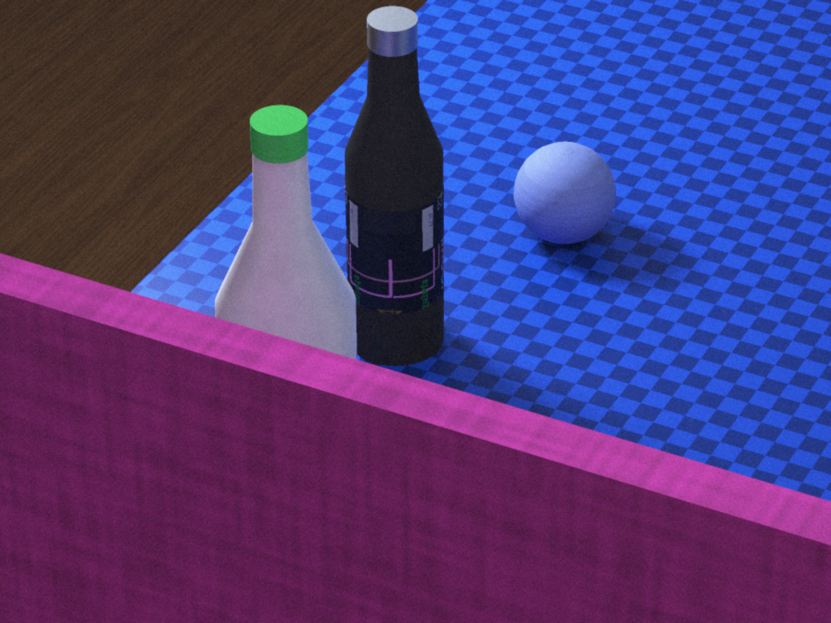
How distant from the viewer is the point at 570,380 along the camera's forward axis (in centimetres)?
197.3

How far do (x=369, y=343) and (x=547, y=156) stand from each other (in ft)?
0.60

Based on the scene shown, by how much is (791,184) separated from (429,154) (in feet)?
1.12

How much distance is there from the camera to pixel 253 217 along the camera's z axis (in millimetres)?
1682

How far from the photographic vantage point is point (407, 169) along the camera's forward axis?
1907 mm

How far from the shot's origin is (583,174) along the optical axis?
2056mm

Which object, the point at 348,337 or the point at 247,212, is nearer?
the point at 348,337

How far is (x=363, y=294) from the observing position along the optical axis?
1.96 meters

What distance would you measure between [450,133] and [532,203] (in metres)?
0.17

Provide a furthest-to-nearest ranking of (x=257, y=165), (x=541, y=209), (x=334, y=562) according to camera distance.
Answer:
(x=541, y=209) > (x=257, y=165) > (x=334, y=562)

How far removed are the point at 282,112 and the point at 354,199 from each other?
0.27m

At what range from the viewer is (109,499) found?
1.11m

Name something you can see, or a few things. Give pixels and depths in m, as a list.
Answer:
- ball (565, 192): 2.052 m

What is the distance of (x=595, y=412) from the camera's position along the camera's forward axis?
1.95 metres

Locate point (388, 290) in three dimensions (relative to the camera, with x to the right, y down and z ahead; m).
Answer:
(-0.017, -0.013, 1.953)

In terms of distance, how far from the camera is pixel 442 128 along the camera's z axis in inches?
87.18

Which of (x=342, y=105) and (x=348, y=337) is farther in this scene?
(x=342, y=105)

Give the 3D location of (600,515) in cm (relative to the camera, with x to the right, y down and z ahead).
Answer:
(5.8, 6.4, 100.8)
